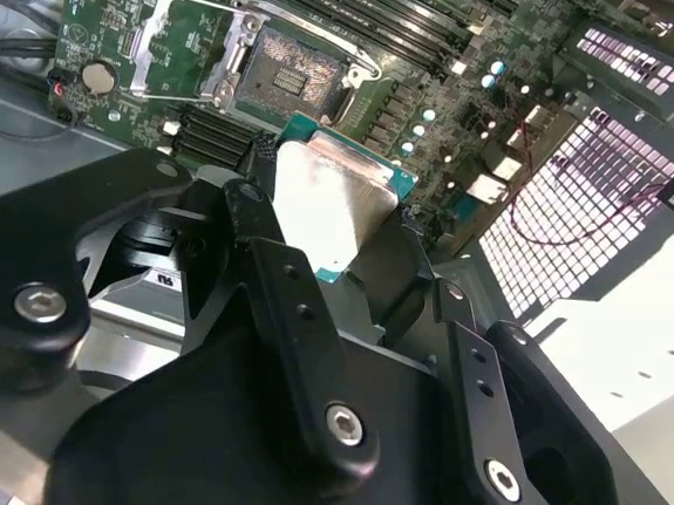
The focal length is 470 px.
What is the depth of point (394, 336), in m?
0.117
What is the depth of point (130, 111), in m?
0.317
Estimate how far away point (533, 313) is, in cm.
25.6
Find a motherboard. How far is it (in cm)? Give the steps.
Position in the image: (414, 48)
Opposite edges: (63, 90), (556, 90)
Size in the image = 556 − 63 = 493 px
Physical size ≈ 31.9 cm
Depth = focal length × physical size / size in the image = 470 × 31.9 / 493 = 30.4 cm
